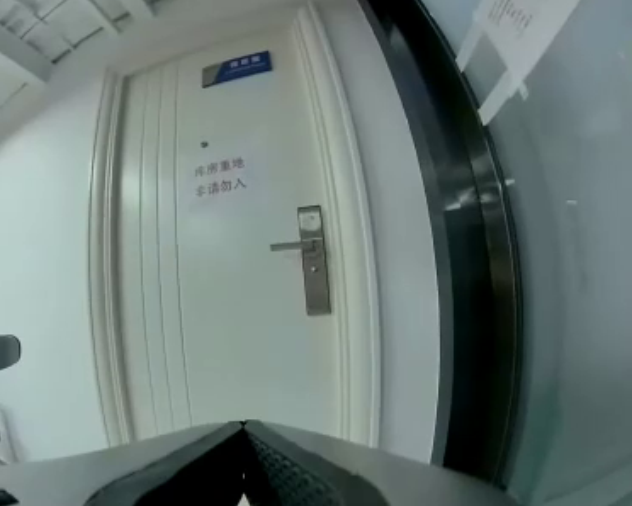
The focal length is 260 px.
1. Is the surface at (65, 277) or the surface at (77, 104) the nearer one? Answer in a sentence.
In this photo, of the surface at (65, 277) and the surface at (77, 104), the one closer to the camera is the surface at (65, 277).
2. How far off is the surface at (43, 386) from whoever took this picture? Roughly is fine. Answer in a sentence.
The picture puts the surface at (43, 386) at a depth of 663 mm.
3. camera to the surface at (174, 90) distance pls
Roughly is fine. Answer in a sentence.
The z-distance from the camera to the surface at (174, 90) is 923 mm.
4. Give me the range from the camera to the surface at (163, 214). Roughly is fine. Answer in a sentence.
The distance from the camera to the surface at (163, 214) is 832 mm.
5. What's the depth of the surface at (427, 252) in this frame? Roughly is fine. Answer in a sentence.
The surface at (427, 252) sits 767 mm from the camera.
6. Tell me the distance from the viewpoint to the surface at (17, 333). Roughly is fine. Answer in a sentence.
The z-distance from the camera to the surface at (17, 333) is 704 mm.
